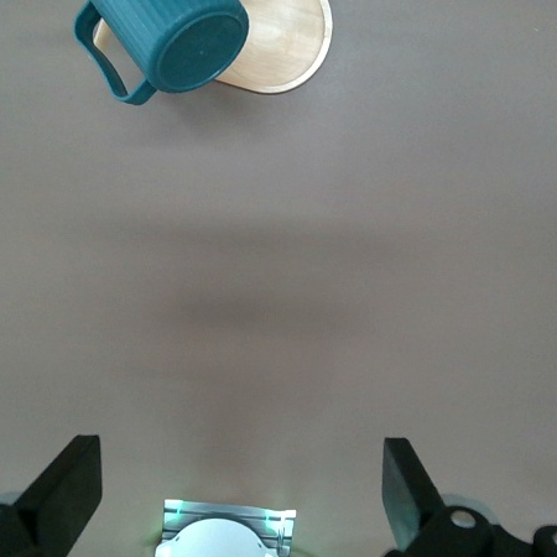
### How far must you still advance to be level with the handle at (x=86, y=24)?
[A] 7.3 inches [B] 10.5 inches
A

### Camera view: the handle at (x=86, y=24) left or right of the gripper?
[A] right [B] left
B

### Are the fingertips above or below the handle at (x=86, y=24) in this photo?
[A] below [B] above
A

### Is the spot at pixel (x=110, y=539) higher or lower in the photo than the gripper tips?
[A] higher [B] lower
B

